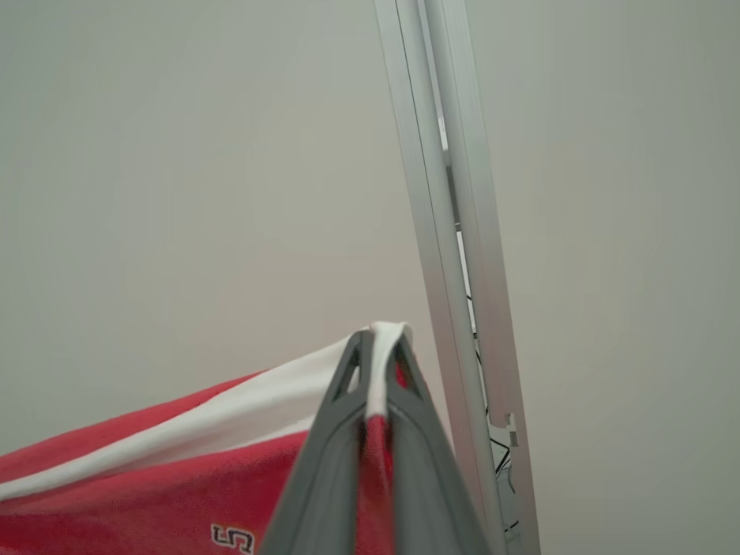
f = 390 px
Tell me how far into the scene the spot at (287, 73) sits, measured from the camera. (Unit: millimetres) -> 377 millimetres
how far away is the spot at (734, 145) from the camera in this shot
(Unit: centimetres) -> 28.8 centimetres
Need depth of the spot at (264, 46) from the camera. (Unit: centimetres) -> 37.7 centimetres
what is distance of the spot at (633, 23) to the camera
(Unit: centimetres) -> 30.6 centimetres
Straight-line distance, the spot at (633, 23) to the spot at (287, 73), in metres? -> 0.292 metres
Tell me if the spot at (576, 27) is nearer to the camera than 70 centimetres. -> yes
